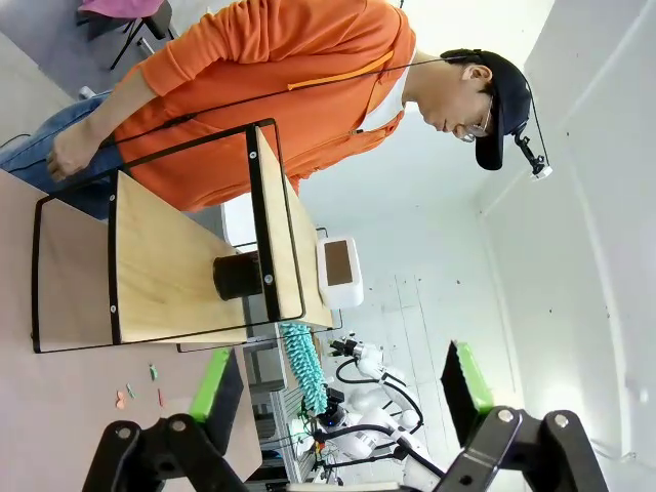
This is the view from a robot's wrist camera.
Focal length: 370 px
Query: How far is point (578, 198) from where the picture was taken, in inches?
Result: Its depth is about 78in.
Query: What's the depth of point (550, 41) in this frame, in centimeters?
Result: 181cm.
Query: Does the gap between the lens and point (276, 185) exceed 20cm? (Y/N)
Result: Y
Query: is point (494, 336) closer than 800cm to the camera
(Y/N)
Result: Y
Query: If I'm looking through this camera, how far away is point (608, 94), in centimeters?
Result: That's 147cm.
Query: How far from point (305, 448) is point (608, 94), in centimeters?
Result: Roughly 268cm in a straight line.
